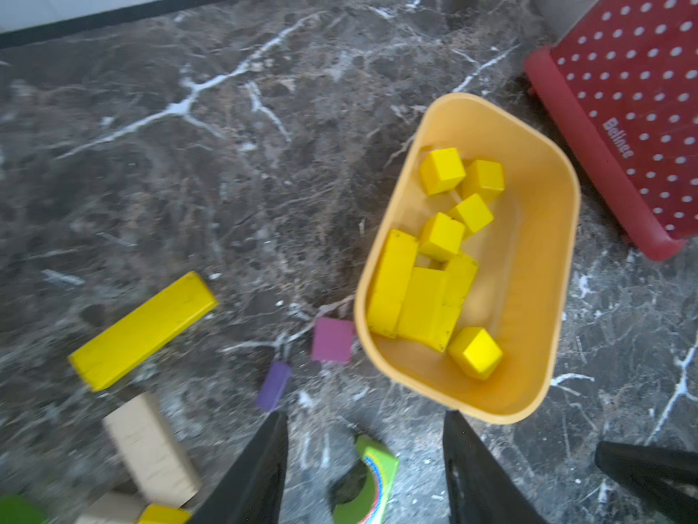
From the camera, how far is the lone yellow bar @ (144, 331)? 22.0 centimeters
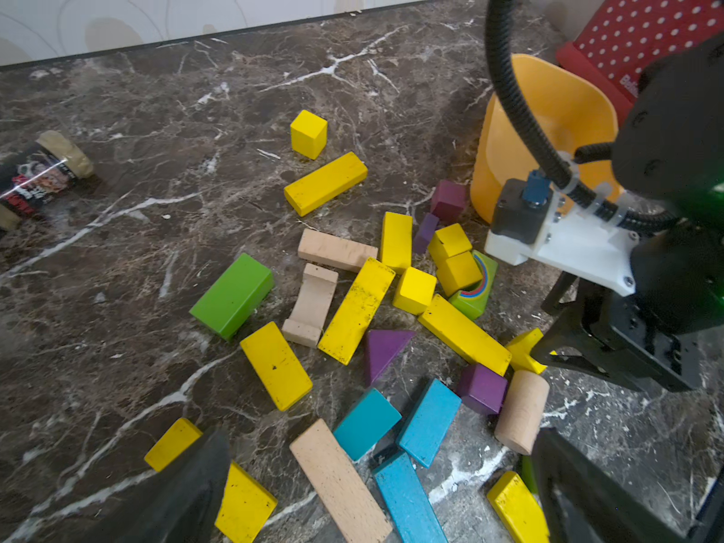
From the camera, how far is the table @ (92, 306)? 26.0 centimeters
